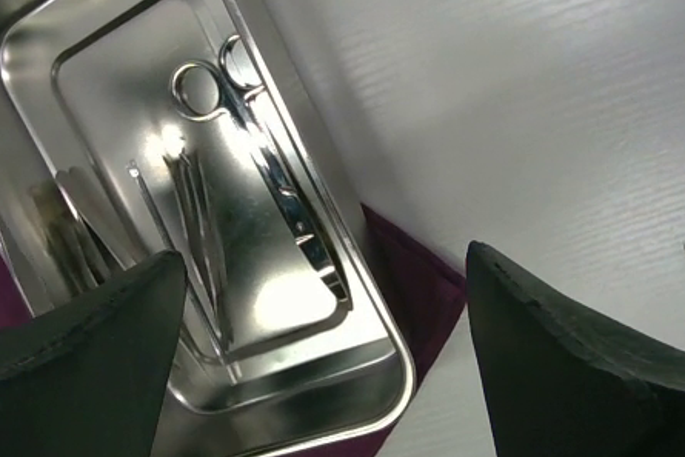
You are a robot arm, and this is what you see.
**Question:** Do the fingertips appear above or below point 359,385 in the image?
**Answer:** Above.

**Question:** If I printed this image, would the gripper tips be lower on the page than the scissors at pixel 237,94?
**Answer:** Yes.

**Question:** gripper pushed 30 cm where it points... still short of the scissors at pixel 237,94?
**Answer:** No.

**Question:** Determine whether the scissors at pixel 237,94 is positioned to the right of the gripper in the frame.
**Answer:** No.

